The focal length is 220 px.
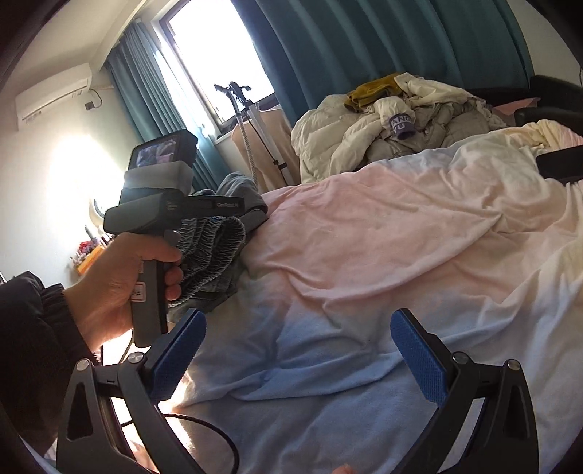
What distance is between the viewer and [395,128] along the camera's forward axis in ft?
2.063

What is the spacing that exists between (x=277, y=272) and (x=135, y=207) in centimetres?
18.6

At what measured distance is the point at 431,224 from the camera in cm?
21.9

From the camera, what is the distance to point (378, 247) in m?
0.236

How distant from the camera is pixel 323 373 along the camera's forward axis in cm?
16.0

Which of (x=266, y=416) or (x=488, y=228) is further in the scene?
(x=488, y=228)

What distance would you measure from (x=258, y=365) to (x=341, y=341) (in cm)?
8.8

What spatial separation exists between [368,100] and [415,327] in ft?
2.959

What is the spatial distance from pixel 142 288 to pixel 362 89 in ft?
3.214

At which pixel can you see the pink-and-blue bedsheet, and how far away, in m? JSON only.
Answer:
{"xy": [383, 255], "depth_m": 0.224}

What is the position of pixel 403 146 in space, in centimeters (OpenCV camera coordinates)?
(37.6, -34.5, 66.3)

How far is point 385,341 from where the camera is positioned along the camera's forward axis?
16.4 centimetres

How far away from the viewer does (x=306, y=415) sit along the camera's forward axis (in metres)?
0.137

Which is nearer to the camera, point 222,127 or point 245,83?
point 245,83

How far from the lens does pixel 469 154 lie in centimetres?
26.6

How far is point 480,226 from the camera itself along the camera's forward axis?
0.577 feet

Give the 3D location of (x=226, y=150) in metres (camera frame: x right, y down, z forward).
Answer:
(-0.530, -0.715, 1.521)

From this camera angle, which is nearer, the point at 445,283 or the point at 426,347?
the point at 426,347
